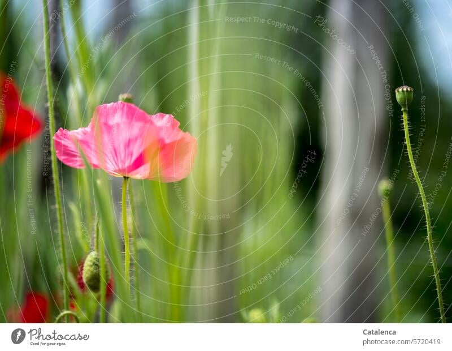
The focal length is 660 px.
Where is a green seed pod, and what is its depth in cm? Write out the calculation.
Pixel: (94, 272)
Edge pixels: (92, 251), (95, 292)
Apparent size = sqrt((95 - 92)**2 + (292 - 251)**2) = 41 px
True size ~ 2.2 cm
Distance = focal length * true size / apparent size = 660 * 2.2 / 41 = 35.4 cm
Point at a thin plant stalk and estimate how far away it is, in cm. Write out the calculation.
Pixel: (423, 197)
Edge pixels: (401, 86), (445, 321)
Apparent size = sqrt((445 - 401)**2 + (321 - 86)**2) = 239 px
True size ~ 14.2 cm
Distance = focal length * true size / apparent size = 660 * 14.2 / 239 = 39.2 cm
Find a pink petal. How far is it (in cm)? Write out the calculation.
Pixel: (130, 144)
Edge pixels: (55, 135), (195, 151)
Apparent size = sqrt((195 - 55)**2 + (151 - 135)**2) = 141 px
True size ~ 7.5 cm
Distance = focal length * true size / apparent size = 660 * 7.5 / 141 = 35.1 cm
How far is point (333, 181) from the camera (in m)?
0.403
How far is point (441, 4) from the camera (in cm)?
40.4
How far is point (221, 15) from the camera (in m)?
0.388
